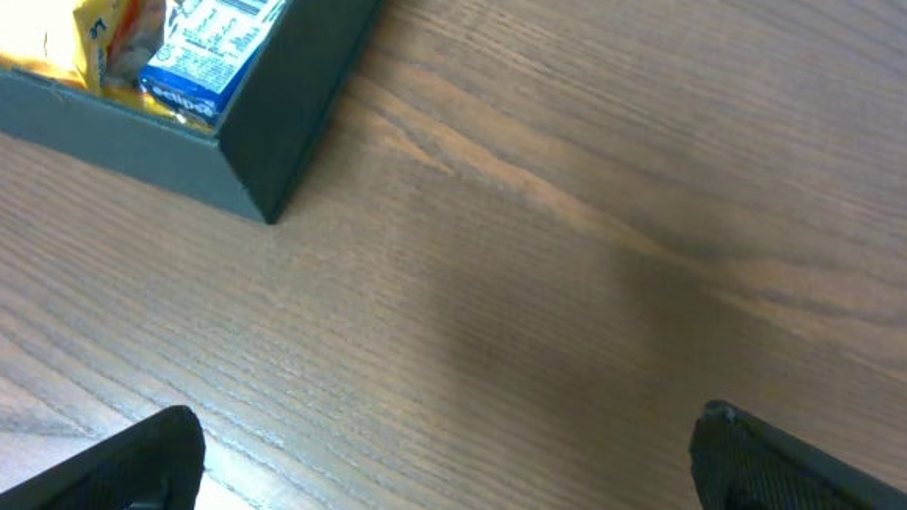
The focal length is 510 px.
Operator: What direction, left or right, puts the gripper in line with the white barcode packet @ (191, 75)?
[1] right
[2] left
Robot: 2
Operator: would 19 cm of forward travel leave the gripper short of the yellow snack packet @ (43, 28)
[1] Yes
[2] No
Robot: 2
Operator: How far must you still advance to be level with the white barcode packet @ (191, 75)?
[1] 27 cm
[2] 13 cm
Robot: 2
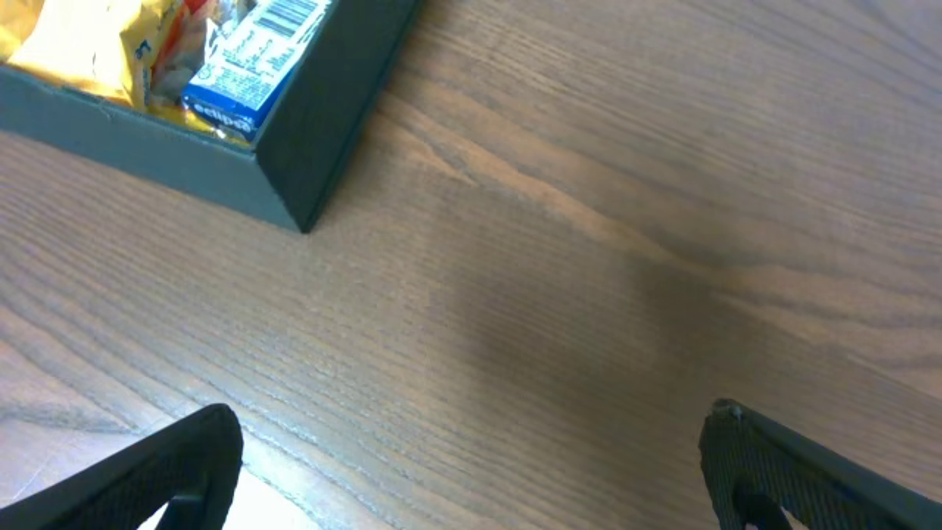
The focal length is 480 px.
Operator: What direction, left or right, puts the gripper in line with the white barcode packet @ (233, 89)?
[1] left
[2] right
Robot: 1
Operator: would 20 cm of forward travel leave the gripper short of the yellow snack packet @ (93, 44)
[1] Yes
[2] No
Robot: 2
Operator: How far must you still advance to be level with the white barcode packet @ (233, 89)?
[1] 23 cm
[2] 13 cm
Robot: 2
